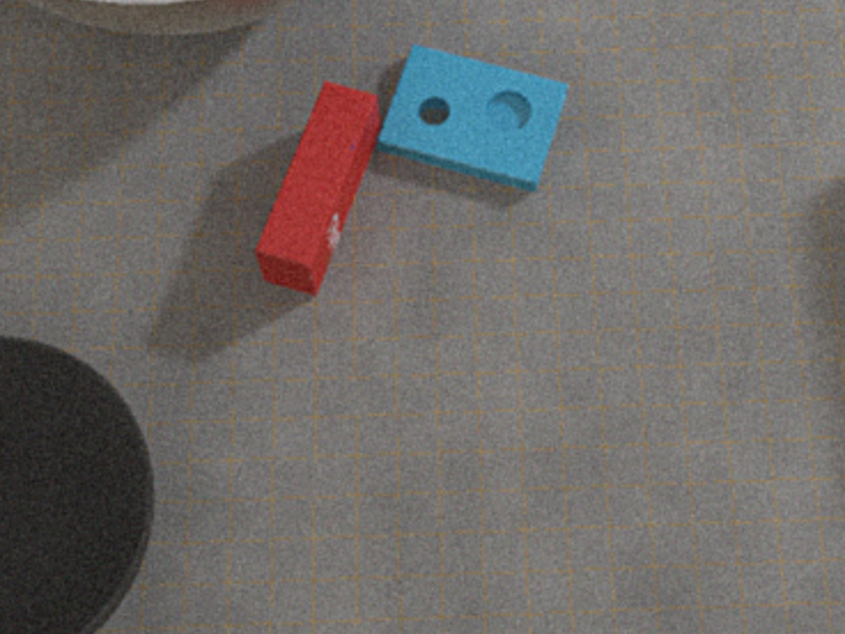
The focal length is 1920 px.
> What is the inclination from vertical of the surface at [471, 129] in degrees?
90°
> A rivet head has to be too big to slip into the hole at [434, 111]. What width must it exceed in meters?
0.014 m
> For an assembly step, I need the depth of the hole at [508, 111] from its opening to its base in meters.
0.004 m
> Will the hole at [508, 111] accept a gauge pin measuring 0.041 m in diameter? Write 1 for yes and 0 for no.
0
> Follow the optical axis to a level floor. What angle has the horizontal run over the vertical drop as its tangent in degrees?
22°
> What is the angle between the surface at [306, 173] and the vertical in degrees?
90°
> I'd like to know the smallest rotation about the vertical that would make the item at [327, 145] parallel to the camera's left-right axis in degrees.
71°
